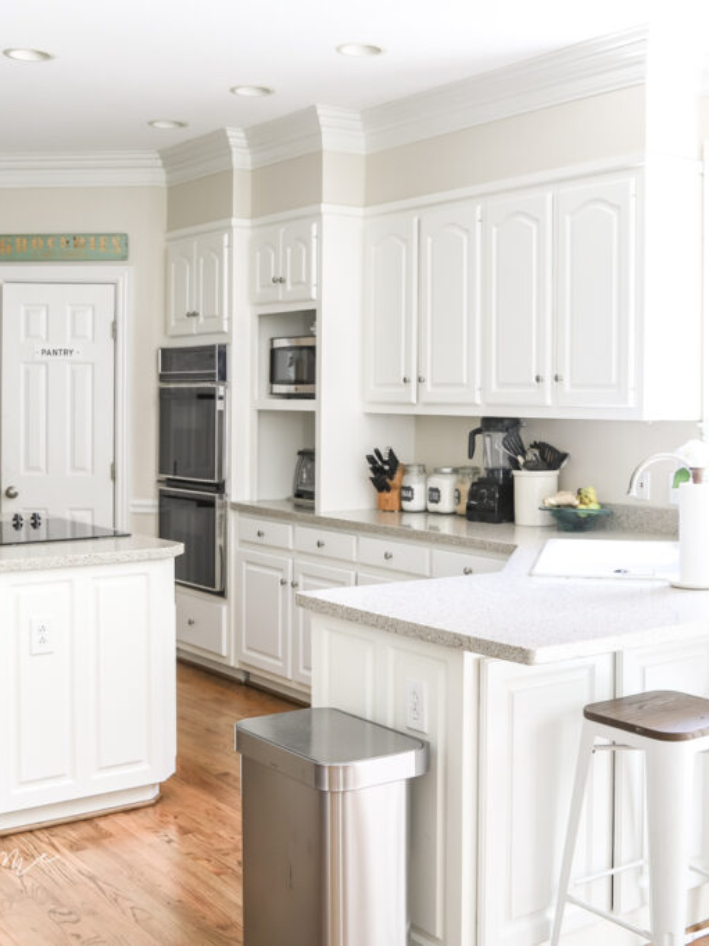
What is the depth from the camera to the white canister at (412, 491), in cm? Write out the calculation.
Edge pixels: (414, 463), (413, 512)
Real span across the line of sight ~ 21.8 cm
Span in the image = sqrt((414 - 413)**2 + (512 - 463)**2) = 49 px
Focal length ~ 1200 px
Distance = focal length * real span / span in the image = 1200 * 21.8 / 49 = 533.9 cm
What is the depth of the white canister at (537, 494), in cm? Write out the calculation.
Edge pixels: (536, 470), (535, 527)
Real span across the line of sight ~ 22.6 cm
Span in the image = sqrt((536 - 535)**2 + (527 - 470)**2) = 57 px
Distance = focal length * real span / span in the image = 1200 * 22.6 / 57 = 475.8 cm
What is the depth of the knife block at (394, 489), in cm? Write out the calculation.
Edge pixels: (400, 464), (395, 513)
Real span across the line of sight ~ 21.9 cm
Span in the image = sqrt((400 - 395)**2 + (513 - 464)**2) = 49 px
Distance = focal length * real span / span in the image = 1200 * 21.9 / 49 = 536.3 cm
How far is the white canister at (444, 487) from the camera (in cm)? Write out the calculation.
Edge pixels: (443, 467), (443, 515)
Real span across the line of sight ~ 20.6 cm
Span in the image = 515 - 467 = 48 px
Distance = focal length * real span / span in the image = 1200 * 20.6 / 48 = 515.0 cm
